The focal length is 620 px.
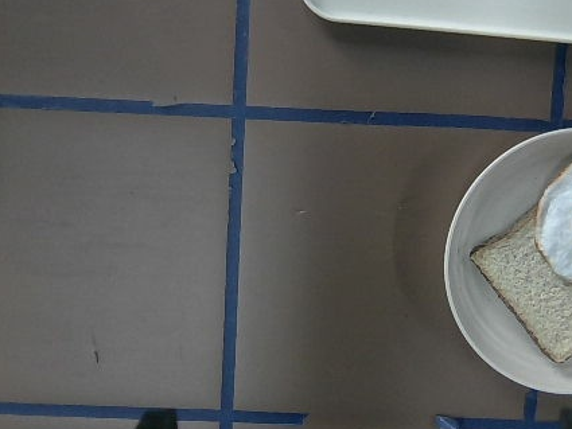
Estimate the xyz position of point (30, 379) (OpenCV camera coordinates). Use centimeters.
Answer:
(-20.2, 13.1, 50.7)

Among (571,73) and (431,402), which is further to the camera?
(431,402)

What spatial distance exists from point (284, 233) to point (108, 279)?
14.2 cm

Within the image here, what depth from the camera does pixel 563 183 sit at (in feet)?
1.467

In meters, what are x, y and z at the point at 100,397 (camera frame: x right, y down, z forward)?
(-0.147, 0.145, 0.507)

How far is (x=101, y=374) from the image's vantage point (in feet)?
1.655

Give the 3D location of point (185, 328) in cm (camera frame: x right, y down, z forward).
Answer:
(-7.9, 9.0, 49.7)

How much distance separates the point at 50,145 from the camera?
1.583ft

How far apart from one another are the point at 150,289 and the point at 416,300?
0.209 metres

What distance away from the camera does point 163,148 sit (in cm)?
48.0

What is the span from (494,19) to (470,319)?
0.227 m

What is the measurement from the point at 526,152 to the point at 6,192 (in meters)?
0.395

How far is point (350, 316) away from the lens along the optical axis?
491 mm

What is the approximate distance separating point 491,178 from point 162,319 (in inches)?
10.83

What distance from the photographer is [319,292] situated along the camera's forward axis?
48.9 centimetres

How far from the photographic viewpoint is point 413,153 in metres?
0.473

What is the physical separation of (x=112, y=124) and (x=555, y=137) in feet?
1.081

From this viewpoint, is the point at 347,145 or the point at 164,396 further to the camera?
the point at 164,396

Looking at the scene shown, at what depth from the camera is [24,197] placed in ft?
1.602

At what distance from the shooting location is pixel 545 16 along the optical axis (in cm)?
45.5
